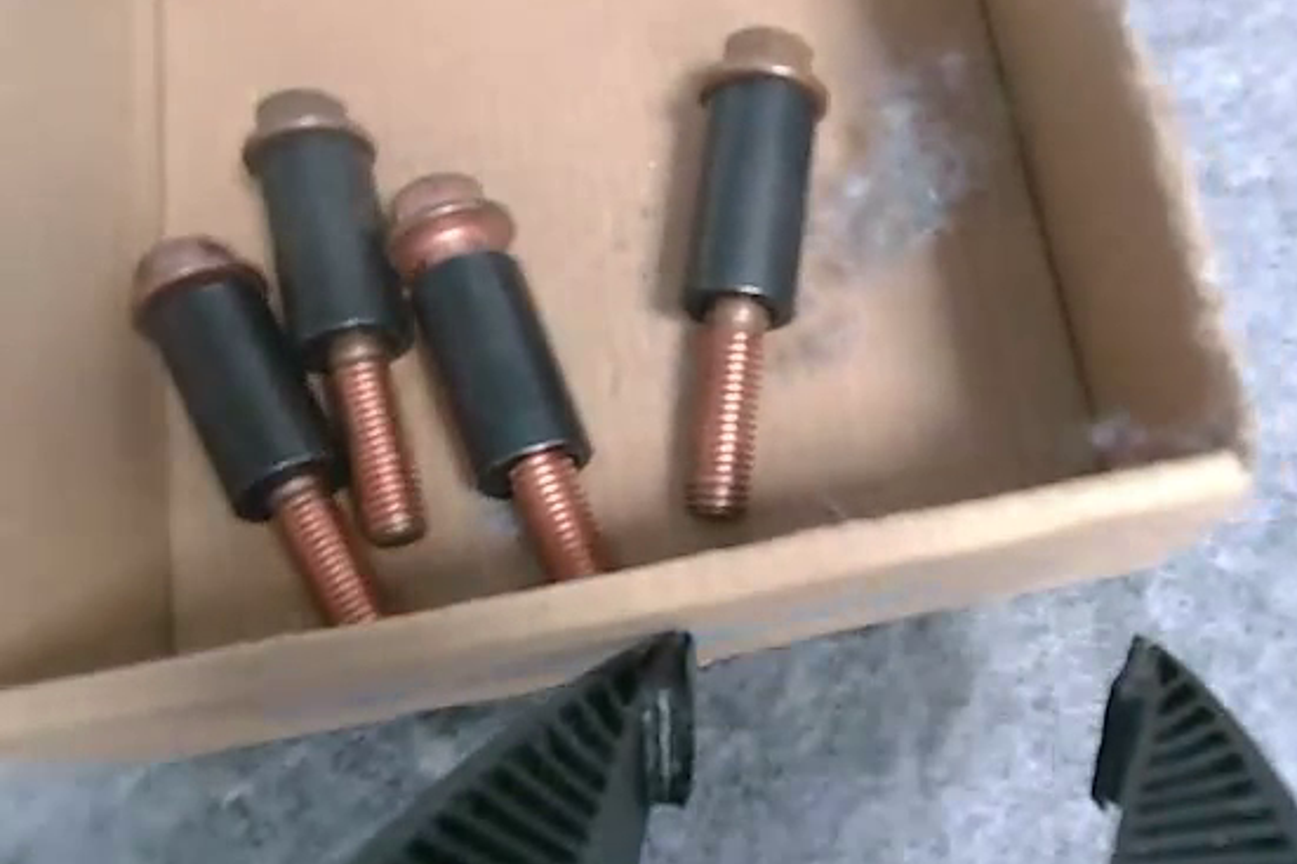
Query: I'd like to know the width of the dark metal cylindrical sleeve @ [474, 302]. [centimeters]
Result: 1.7 cm
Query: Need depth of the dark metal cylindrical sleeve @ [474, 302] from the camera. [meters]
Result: 0.158 m
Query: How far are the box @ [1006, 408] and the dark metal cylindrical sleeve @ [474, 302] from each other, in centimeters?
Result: 8.1 cm
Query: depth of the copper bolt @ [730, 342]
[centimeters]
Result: 15.6 cm
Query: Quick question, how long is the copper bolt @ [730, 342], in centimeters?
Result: 3.2 cm
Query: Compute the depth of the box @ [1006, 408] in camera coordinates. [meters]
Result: 0.159 m
